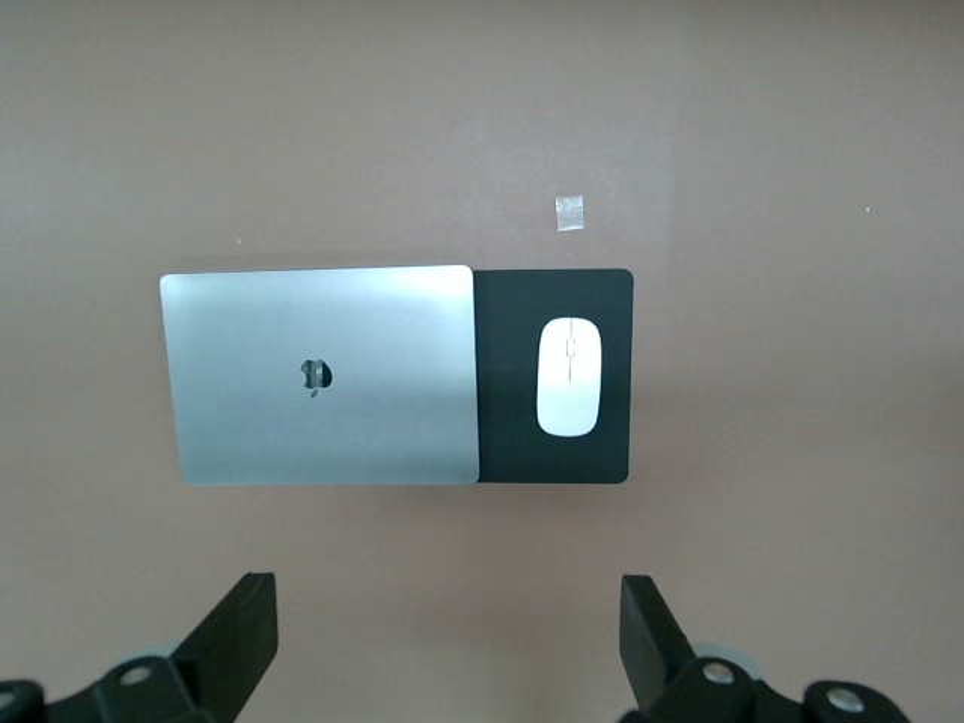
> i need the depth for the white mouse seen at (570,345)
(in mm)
I'd estimate 550 mm.
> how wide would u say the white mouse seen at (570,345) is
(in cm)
Maybe 5.8 cm.
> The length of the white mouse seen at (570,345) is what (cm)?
11.3 cm end to end.
